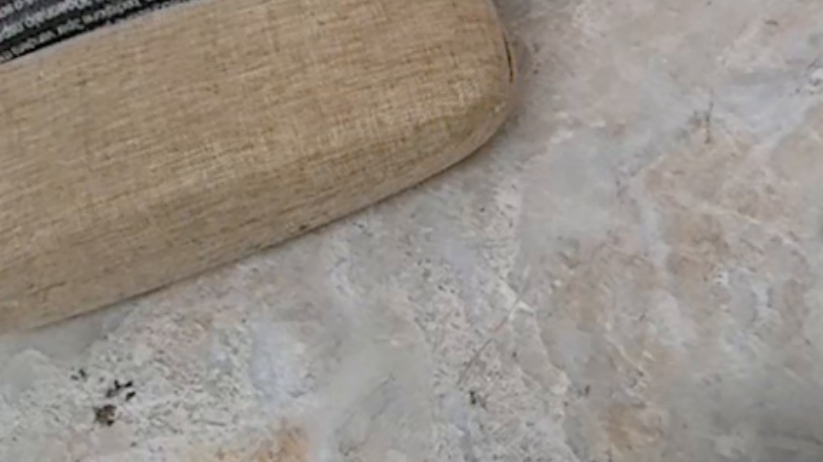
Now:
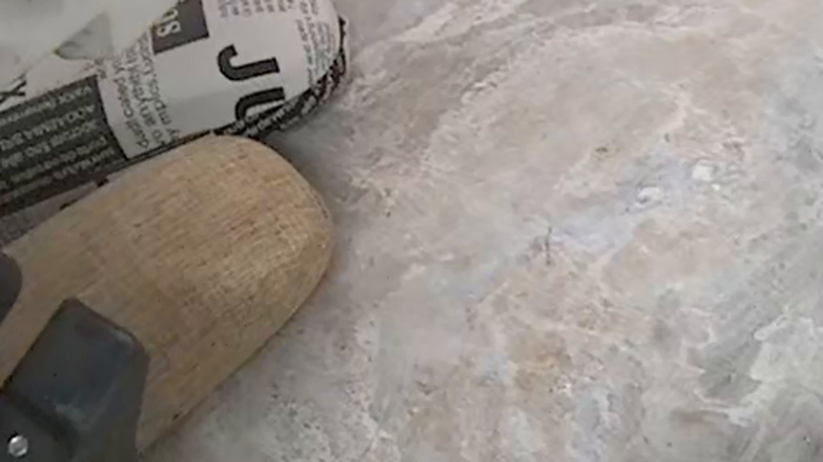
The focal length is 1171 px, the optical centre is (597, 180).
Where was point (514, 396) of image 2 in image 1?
[665, 280]
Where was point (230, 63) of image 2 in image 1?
out of view
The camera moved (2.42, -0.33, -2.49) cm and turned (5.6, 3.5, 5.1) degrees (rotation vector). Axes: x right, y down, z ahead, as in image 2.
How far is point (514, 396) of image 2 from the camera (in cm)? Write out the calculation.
In image 1: (665, 280)
Lens distortion: small, but non-square pixels can throw off triangulation
Depth ≈ 30.6 cm
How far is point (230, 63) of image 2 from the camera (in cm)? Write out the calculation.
In image 1: out of view, so can't triangulate
Depth ≈ 33.8 cm
